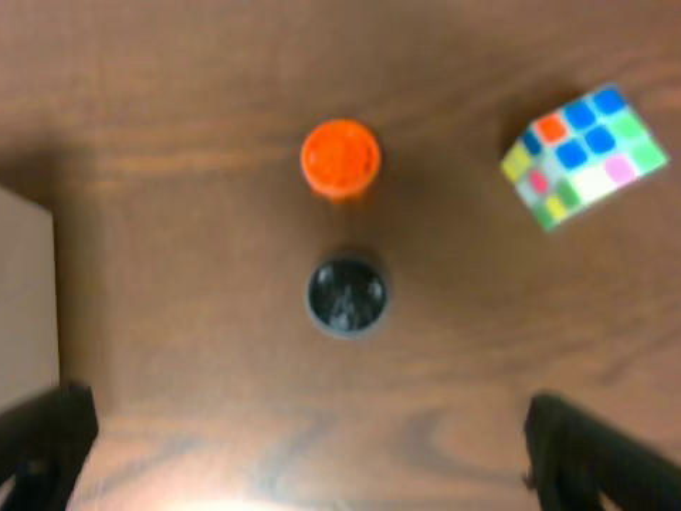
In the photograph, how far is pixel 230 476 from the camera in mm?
283

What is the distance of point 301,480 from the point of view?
0.28 m

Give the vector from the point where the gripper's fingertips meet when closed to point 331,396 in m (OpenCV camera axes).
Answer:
(0.001, 0.056, 0.200)

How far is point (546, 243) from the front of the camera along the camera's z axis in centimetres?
31.9

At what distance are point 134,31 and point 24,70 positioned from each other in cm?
9.3

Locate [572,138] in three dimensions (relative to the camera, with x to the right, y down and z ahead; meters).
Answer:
(0.133, -0.068, 0.275)

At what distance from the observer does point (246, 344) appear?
30.1cm

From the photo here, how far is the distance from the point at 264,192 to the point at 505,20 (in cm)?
22.8

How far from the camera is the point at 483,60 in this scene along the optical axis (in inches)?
13.82

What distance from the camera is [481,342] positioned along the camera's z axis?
0.30 meters

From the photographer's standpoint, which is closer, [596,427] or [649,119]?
[596,427]

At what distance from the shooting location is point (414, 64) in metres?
0.35

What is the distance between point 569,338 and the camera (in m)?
0.30

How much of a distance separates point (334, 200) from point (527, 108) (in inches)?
6.14

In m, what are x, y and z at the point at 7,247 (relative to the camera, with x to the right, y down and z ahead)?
(-0.202, -0.005, 0.263)

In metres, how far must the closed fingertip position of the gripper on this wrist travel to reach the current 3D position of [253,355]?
0.21

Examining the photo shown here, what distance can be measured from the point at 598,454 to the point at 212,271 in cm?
27.1

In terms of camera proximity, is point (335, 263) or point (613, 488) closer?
point (613, 488)

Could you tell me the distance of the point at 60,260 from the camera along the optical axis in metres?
0.31

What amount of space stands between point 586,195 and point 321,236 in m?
0.16

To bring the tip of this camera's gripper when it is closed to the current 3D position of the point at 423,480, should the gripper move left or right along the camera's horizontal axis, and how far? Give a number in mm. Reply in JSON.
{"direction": "right", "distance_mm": 57}

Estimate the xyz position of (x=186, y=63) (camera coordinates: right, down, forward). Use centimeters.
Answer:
(-12.1, -15.0, 35.0)

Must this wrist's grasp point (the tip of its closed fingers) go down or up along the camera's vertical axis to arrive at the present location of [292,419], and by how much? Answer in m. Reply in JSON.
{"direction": "down", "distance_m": 0.070}

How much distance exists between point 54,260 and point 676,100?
0.46 m

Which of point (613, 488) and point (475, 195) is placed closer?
point (613, 488)

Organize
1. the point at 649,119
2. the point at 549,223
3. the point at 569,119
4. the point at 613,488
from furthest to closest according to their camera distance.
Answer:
1. the point at 649,119
2. the point at 549,223
3. the point at 569,119
4. the point at 613,488

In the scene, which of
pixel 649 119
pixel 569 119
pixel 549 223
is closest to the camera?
pixel 569 119
